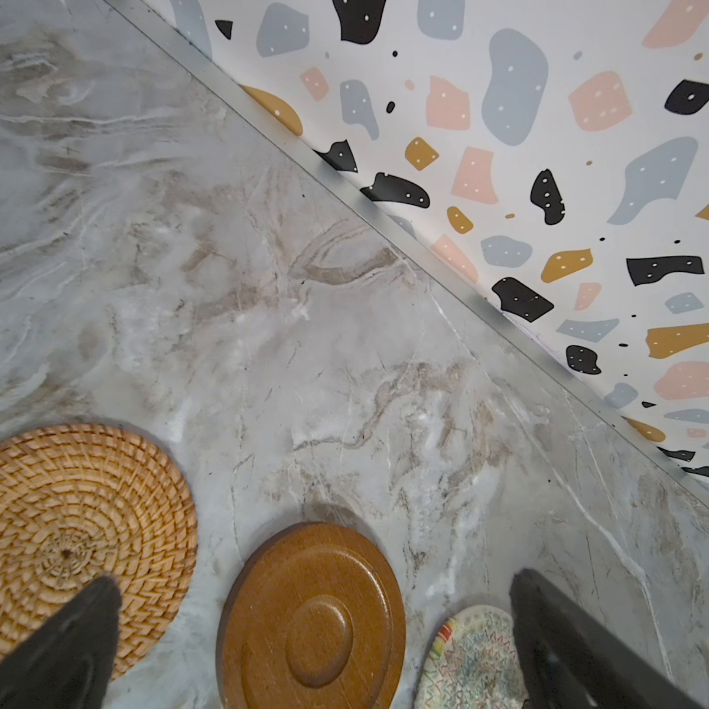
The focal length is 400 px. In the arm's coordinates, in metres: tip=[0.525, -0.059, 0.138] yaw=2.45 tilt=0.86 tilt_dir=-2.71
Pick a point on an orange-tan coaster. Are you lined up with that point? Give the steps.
Orange-tan coaster: pixel (53, 546)
Where the gripper would land, going straight down: (196, 551)
Gap right in the image ≈ -0.061 m
Gap up in the image ≈ 0.005 m
Image right, in the arm's axes = (cos(yaw), sin(yaw)) = (cos(2.45), sin(2.45)) = (-0.770, 0.638)
Image up, in the arm's axes = (-sin(yaw), cos(yaw)) = (-0.638, -0.770)
Move = gap right × image right + gap up × image up = -0.061 × (-0.770, 0.638) + 0.005 × (-0.638, -0.770) = (0.044, -0.043) m
New position = tip + move = (0.525, -0.059) + (0.044, -0.043) = (0.569, -0.102) m
Distance to move = √(0.044² + (-0.043)²) = 0.062 m
Lined up (within 0.02 m)? 0.062 ≥ 0.02, so no
